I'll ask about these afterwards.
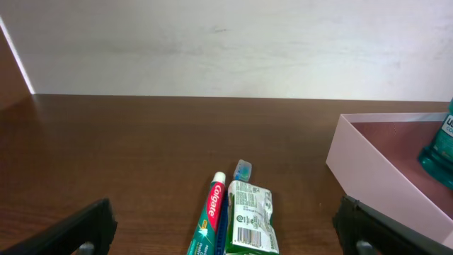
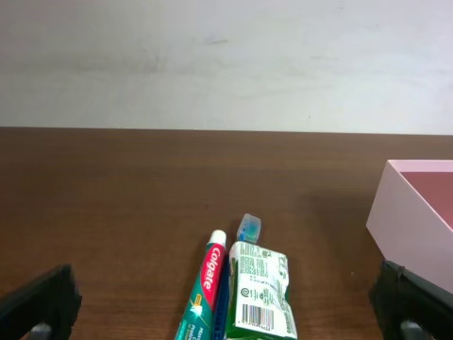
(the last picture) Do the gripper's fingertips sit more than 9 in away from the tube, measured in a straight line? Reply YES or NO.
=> NO
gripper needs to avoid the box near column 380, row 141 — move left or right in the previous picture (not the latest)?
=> left
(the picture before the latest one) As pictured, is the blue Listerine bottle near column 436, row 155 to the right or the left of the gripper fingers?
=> right
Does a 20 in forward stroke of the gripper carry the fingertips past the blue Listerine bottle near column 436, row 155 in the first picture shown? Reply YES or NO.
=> YES
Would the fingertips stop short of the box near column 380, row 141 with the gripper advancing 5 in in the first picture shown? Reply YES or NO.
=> YES
